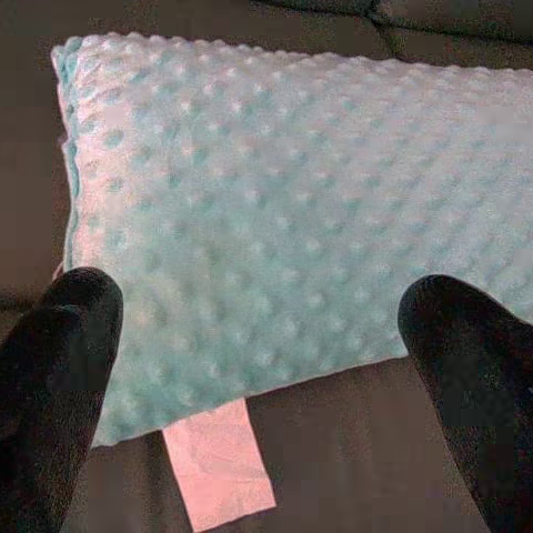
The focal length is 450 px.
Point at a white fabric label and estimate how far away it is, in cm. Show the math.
Position in the image: (220, 468)
Endpoints: (177, 480), (259, 453)
Size in pixels = sqrt((259 - 177)**2 + (480 - 453)**2) = 86 px
Real size ~ 4.6 cm
Distance from the camera = focal length * real size / size in pixels = 450 * 4.6 / 86 = 24.1 cm
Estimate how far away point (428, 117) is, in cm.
27.9
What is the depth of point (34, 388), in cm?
6.3
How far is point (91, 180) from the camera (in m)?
0.227
